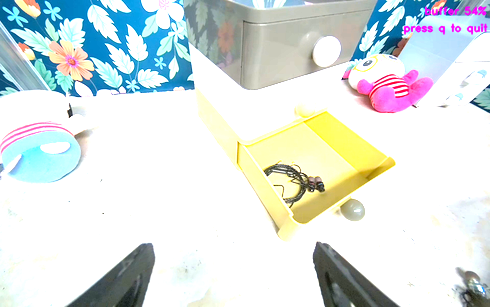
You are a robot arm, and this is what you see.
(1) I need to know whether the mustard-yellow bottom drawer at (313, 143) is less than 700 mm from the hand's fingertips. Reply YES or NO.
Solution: YES
